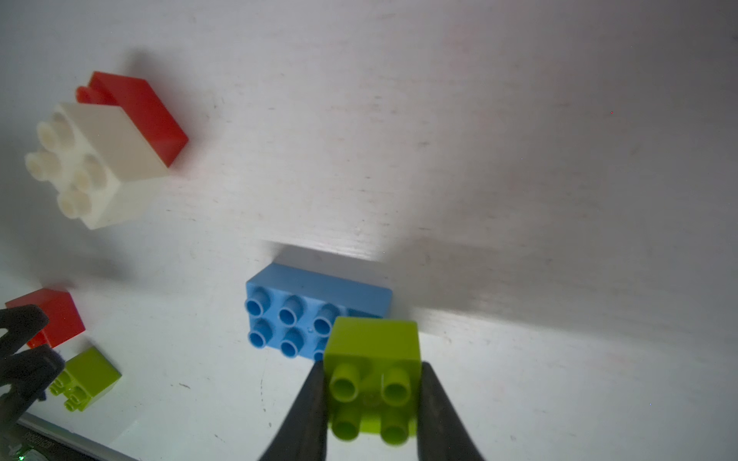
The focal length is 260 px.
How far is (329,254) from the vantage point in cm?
12.1

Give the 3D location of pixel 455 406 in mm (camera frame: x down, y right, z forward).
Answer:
(84, 45, 132)

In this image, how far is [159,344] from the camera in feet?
0.58

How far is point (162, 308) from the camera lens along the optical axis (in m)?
0.16

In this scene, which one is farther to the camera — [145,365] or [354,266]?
[145,365]

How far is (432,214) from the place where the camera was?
4.07 inches

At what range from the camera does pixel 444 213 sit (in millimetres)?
102

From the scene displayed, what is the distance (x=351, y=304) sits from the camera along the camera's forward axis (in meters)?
0.11

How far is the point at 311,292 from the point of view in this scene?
112 millimetres

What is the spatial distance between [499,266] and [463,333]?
0.03 metres

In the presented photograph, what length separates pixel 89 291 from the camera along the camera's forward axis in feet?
0.57

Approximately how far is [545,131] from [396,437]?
0.347ft

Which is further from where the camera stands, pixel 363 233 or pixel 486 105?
pixel 363 233

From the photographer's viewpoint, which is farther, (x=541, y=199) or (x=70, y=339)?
(x=70, y=339)

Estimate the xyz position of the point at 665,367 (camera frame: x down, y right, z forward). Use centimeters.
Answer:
(5.0, 11.5, 10.0)

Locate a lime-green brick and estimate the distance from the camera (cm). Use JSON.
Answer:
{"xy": [373, 344], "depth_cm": 8.7}

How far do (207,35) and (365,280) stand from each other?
11.3cm

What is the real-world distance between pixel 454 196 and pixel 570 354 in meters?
0.08

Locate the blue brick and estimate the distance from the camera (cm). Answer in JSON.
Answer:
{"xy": [310, 291], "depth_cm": 11.2}
